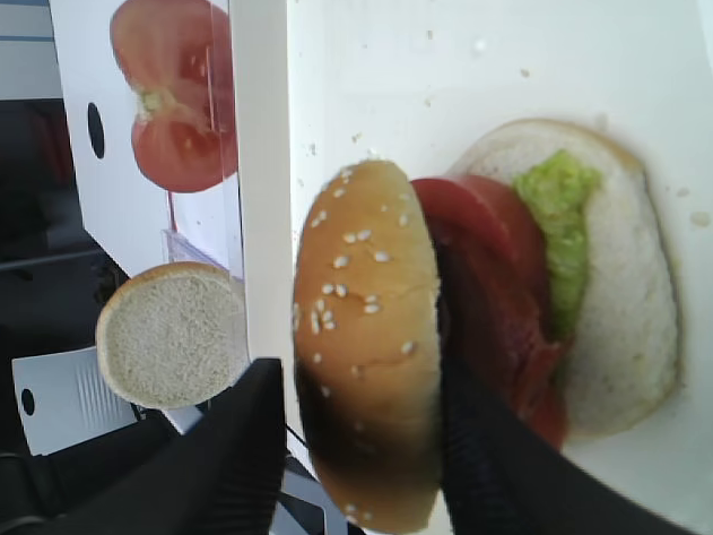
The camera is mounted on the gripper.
Operator: distance from camera to the spot at <319, 45>?
(1) 0.125 m
(2) 0.036 m
(3) 0.235 m
(4) 0.067 m
Robot: (3)
Operator: Between the spot at <319, 45> and the spot at <220, 452>, what's the distance?
(1) 0.079 m
(2) 0.196 m
(3) 0.125 m
Robot: (2)
Operator: How long would a straight line from the spot at <270, 105> to the spot at <135, 491> be?
(1) 0.217 m
(2) 0.155 m
(3) 0.426 m
(4) 0.304 m
Robot: (1)
Operator: Determine the distance from the spot at <488, 336> to the spot at <525, 241>.
(1) 0.026 m
(2) 0.039 m
(3) 0.090 m
(4) 0.059 m
Robot: (1)
Operator: What depth does the camera see the spot at <654, 266> at?
(1) 0.077 m
(2) 0.130 m
(3) 0.219 m
Robot: (2)
Operator: Is the spot at <525, 241> farther from the camera than the spot at <220, 452>, or is it the other way around?
(1) the spot at <220, 452>
(2) the spot at <525, 241>
Robot: (2)
Operator: The spot at <488, 336> is less than 0.2 m from camera, true?
(1) No
(2) Yes
Robot: (2)
